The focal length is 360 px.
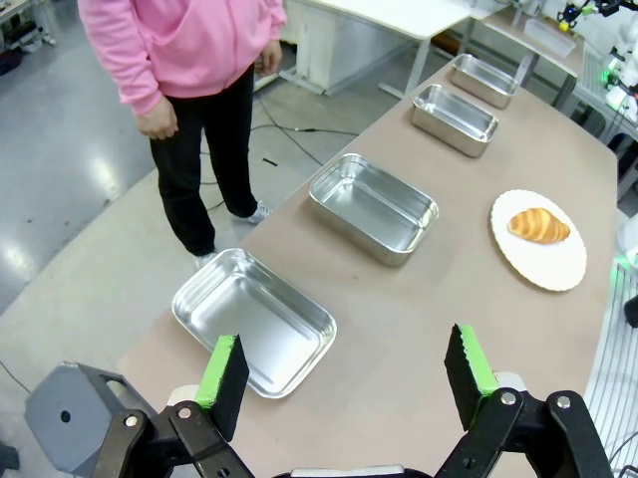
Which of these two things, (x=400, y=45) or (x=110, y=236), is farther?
(x=400, y=45)

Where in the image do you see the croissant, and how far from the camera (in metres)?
(539, 225), 0.566 metres

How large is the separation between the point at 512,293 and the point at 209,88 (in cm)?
79.4

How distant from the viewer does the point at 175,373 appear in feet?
1.379

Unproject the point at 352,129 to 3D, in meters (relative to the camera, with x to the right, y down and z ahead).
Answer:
(0.199, -0.684, 2.083)

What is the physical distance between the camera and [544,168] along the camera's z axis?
2.358ft

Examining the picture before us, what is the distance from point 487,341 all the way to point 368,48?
242.4cm

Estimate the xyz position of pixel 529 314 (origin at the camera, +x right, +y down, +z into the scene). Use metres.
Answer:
(0.344, 0.114, 0.514)

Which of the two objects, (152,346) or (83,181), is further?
(83,181)

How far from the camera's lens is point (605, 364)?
0.617 meters

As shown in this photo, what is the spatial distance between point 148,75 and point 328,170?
0.454 m

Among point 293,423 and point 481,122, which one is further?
point 481,122

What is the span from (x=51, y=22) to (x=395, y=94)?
4104 mm

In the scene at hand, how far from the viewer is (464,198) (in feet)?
2.081

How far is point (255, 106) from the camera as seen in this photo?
213.6 centimetres

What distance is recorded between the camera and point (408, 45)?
276.3 cm

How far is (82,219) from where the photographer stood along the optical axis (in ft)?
5.235

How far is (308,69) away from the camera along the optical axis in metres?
2.265
